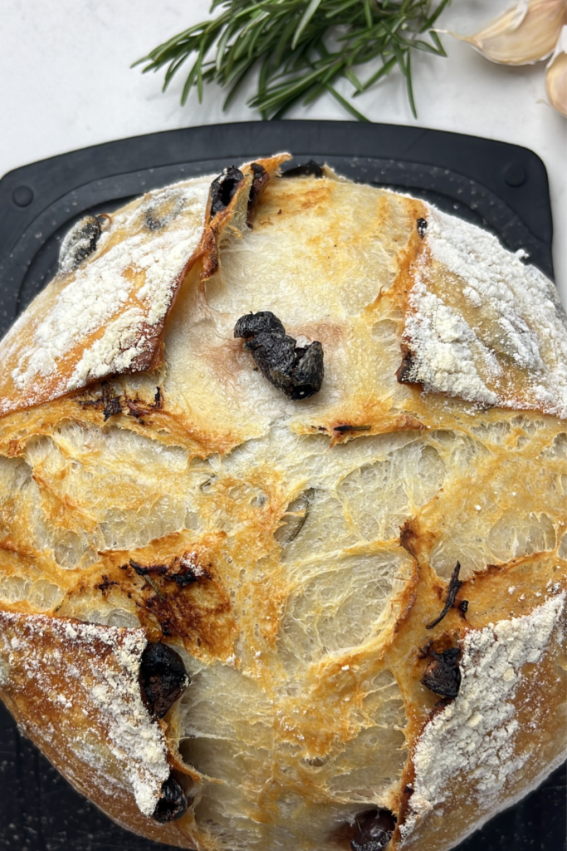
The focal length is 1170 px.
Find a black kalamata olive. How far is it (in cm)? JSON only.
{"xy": [281, 355], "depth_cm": 33.8}
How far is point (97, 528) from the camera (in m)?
0.344
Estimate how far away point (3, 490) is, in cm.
36.5
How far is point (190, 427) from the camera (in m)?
0.343
